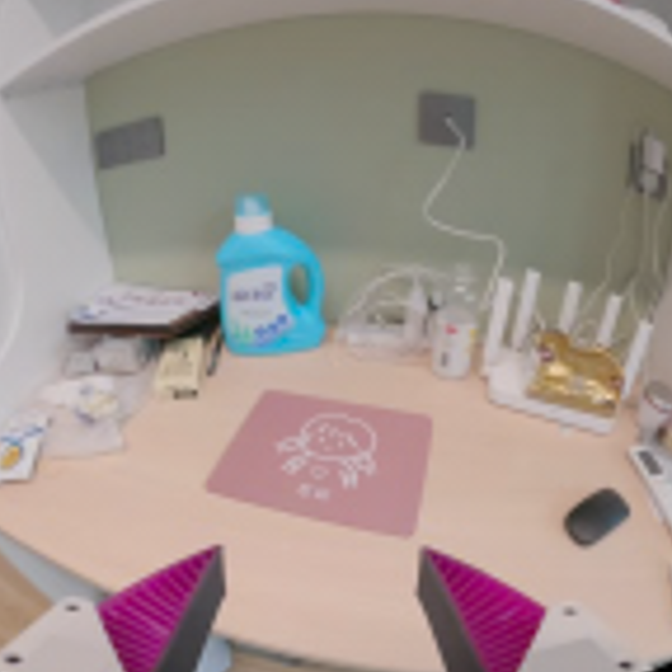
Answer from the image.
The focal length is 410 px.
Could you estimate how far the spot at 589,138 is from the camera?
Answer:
53.0 centimetres
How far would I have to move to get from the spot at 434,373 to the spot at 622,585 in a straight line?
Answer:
44.2 centimetres
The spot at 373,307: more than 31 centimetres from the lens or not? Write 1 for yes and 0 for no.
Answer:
1
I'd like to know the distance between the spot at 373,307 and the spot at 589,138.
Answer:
52.4 centimetres
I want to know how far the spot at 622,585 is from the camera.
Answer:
31.9 centimetres
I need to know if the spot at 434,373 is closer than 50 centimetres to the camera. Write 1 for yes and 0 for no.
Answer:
0
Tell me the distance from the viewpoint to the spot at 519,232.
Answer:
65.0 centimetres
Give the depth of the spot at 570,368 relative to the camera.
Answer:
54.4 centimetres
